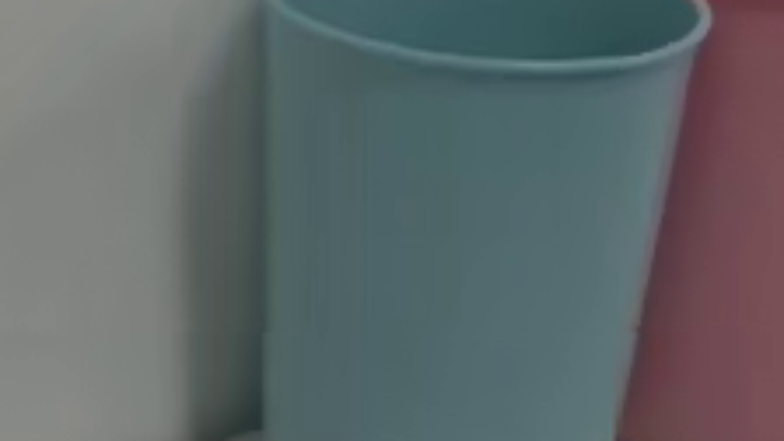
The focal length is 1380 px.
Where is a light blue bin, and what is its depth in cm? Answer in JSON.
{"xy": [463, 197], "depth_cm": 46.1}
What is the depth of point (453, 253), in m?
0.472
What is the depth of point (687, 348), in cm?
60.9
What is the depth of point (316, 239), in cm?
49.4
